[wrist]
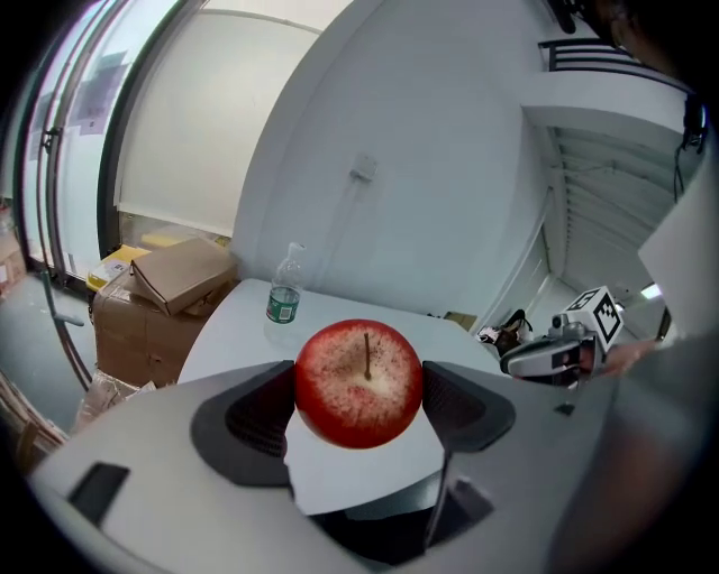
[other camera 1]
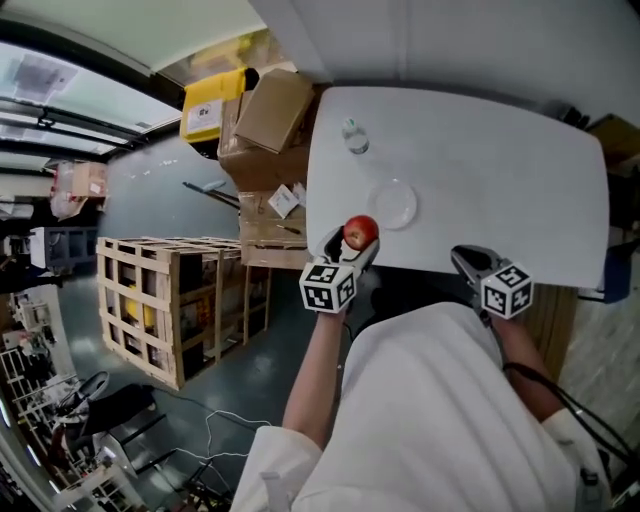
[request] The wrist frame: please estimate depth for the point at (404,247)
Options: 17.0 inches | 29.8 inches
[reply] 29.8 inches
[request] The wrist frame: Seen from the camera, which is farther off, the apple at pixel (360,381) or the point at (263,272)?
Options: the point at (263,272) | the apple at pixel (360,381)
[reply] the point at (263,272)
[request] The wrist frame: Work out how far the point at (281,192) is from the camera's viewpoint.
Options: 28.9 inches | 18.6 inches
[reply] 18.6 inches
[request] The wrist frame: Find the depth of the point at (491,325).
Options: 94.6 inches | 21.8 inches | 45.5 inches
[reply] 94.6 inches
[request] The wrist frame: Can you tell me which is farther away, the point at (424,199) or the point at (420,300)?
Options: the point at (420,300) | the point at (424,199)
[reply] the point at (420,300)
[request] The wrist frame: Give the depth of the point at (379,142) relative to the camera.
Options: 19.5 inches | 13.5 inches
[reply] 19.5 inches
